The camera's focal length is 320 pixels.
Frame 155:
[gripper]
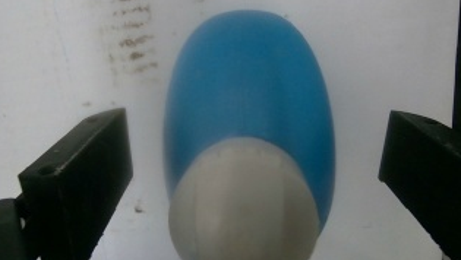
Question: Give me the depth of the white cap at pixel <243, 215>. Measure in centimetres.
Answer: About 6.1 cm.

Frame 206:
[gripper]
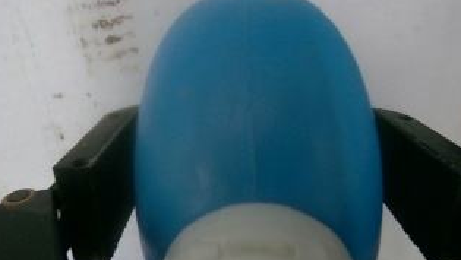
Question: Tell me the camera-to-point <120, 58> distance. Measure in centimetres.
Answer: About 21.6 cm.

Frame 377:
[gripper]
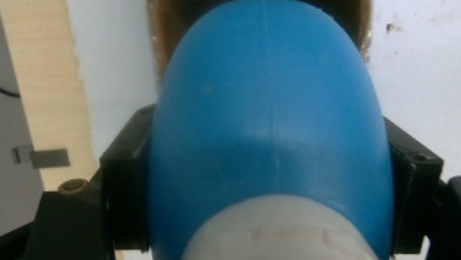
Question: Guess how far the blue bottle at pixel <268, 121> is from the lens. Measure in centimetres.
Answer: About 7.0 cm.

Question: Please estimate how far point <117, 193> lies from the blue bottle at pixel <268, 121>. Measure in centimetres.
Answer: About 3.9 cm.

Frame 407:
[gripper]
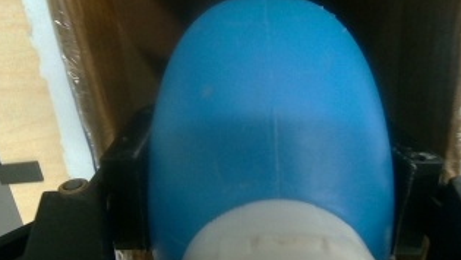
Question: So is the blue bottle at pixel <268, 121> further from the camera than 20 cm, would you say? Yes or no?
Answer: No.

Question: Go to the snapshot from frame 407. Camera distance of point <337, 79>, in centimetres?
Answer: About 7.6 cm.

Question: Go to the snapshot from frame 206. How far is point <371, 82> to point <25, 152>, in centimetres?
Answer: About 26.1 cm.

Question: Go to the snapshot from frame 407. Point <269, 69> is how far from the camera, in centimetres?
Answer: About 7.4 cm.

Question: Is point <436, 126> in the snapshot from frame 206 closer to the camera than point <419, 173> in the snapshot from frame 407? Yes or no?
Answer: No.

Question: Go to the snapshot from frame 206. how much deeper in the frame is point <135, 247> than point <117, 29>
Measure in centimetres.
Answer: About 6.1 cm.

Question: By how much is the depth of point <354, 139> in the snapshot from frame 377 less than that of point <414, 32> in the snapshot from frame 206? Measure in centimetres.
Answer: 12.7 cm.

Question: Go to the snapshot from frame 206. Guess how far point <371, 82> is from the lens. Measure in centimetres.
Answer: About 21.3 cm.

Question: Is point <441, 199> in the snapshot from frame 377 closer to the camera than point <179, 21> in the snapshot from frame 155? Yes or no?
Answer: Yes.

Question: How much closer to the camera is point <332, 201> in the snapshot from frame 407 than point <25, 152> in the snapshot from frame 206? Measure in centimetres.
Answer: 17.6 cm.

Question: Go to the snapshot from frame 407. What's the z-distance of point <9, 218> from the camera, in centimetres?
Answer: About 118.5 cm.

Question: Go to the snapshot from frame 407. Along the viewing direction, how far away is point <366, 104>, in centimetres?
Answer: About 7.8 cm.

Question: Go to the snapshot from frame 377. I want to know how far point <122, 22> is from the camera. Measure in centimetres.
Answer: About 30.7 cm.

